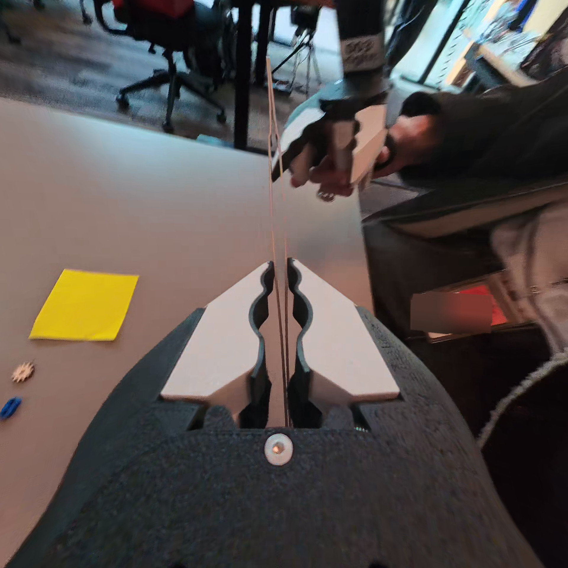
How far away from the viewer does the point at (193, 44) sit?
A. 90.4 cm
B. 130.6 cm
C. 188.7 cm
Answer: B
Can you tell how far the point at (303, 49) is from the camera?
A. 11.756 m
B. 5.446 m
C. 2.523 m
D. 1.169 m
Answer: C
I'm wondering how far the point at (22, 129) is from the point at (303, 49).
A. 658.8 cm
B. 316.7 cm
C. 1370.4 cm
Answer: B
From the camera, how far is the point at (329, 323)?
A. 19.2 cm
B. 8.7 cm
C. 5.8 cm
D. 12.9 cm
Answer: B
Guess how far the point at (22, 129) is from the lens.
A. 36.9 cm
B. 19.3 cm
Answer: A
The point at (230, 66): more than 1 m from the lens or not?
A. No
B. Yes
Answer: B
